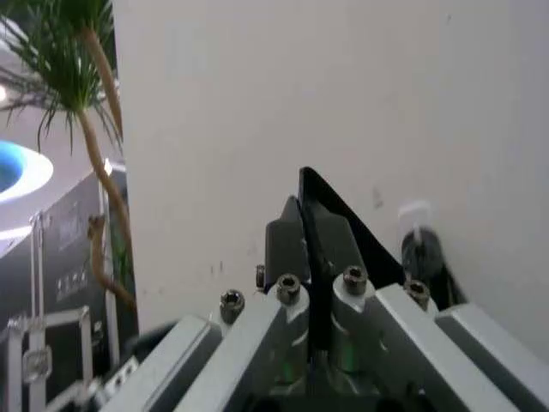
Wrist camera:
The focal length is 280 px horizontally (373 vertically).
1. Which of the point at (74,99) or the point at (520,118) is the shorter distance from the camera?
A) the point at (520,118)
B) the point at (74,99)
A
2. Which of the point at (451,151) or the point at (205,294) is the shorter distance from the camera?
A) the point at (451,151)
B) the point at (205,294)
A
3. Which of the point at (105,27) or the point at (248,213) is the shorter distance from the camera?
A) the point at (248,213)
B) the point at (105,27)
A
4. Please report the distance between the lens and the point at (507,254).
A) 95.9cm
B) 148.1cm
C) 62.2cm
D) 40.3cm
D
